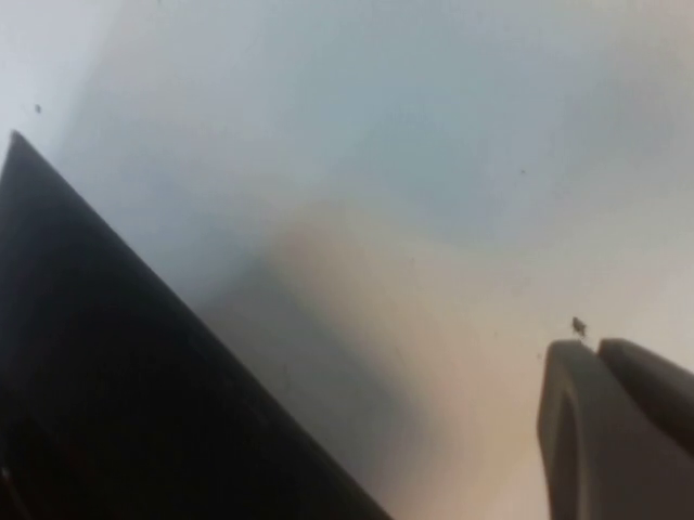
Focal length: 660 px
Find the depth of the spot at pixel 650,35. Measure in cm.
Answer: Maybe 19.3 cm.
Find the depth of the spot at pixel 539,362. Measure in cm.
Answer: Maybe 20.3 cm.
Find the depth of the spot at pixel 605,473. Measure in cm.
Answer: Maybe 7.7 cm.
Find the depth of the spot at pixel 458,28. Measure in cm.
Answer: Maybe 21.9 cm.
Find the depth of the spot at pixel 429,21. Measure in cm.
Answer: Maybe 22.3 cm.
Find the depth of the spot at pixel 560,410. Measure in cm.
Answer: Maybe 10.4 cm.
